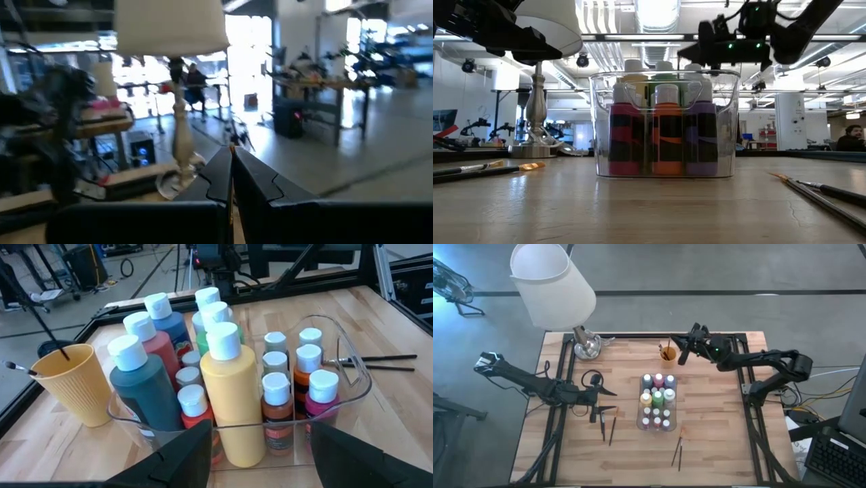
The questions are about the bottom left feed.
Compute the depth of the orange cup at (69, 388) in camera coordinates. A rough figure will do.
33 centimetres
Do you need to move left to be aligned with the orange cup at (69, 388)? Reply YES or NO.
YES
